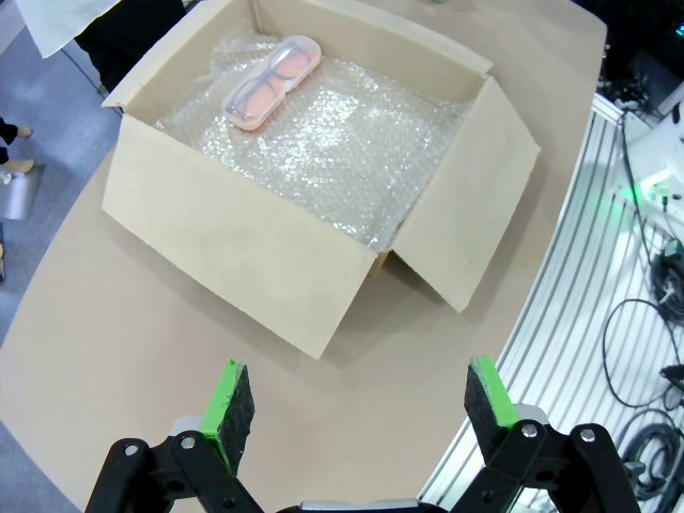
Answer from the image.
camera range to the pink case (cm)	47.2
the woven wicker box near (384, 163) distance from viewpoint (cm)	not in this picture
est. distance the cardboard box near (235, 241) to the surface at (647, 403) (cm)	75.3
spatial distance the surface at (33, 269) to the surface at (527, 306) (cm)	193.4
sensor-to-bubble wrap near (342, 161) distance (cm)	46.1
